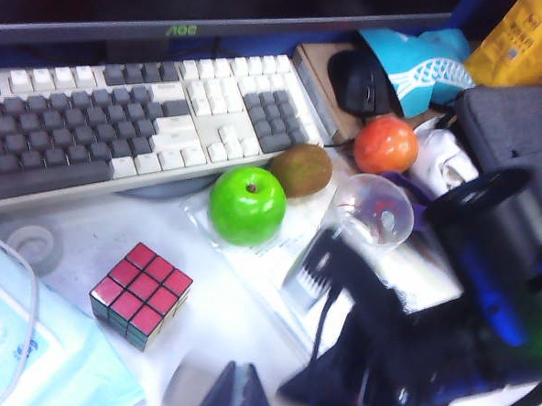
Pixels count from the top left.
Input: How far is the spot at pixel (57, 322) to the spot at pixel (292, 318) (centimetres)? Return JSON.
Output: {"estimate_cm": 20.9}
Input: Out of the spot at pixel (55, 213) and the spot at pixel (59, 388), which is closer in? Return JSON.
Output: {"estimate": "spot at pixel (59, 388)"}
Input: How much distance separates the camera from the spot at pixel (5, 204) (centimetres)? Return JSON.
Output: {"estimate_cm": 36.8}
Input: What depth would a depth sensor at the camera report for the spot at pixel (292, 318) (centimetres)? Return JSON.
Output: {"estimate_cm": 41.8}
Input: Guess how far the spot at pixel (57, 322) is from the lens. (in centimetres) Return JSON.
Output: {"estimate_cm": 32.5}
